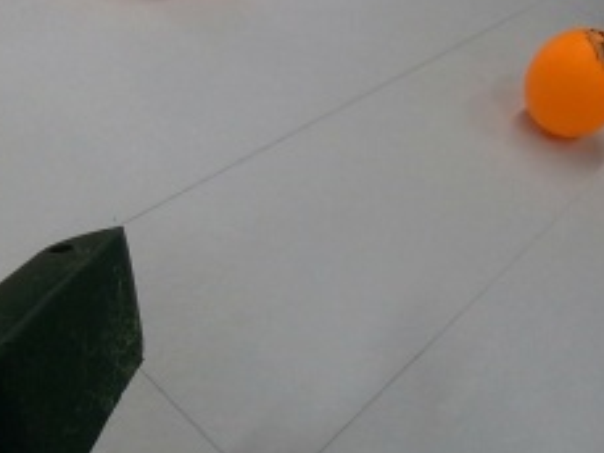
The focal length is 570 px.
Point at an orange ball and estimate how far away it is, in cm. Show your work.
Location: (581, 67)
Endpoints: (578, 30), (578, 135)
Size in pixels = 135 - 30 = 105 px
Real size: about 3.8 cm
Distance = focal length * real size / size in pixels = 570 * 3.8 / 105 = 20.6 cm
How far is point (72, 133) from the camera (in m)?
0.191
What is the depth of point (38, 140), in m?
0.186
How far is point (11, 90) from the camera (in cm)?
20.0
